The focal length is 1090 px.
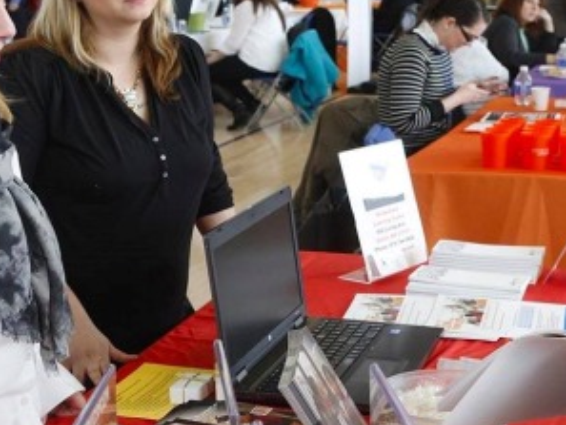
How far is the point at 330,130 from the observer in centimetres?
393

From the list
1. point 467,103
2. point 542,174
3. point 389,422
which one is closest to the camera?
point 389,422

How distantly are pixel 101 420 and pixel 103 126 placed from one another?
114 cm

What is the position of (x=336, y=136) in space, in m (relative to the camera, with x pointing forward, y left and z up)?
(3.91, -0.19, 0.27)

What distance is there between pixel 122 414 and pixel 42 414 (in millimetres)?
115

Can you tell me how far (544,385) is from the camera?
127 centimetres

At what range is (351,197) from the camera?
7.68ft

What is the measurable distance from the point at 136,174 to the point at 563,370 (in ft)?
3.59

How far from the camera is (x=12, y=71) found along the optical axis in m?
2.10

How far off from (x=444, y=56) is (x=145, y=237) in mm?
2644

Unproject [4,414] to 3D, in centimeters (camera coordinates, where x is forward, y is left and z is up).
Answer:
(143, 36, -26)

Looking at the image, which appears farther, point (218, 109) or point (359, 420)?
point (218, 109)

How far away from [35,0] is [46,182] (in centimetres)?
991

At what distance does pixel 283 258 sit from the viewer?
5.90ft

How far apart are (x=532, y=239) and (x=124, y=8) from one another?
1659 millimetres

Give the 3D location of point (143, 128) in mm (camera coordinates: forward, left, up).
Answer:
(2152, 272, 165)

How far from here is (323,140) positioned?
153 inches

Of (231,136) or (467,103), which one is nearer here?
(467,103)

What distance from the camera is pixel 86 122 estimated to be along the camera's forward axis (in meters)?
2.11

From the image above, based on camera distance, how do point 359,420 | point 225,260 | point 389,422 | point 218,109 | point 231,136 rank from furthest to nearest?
point 218,109 → point 231,136 → point 225,260 → point 359,420 → point 389,422

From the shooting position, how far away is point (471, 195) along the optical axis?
11.0ft

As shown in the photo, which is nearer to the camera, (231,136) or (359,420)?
(359,420)

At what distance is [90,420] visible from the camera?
3.28 feet
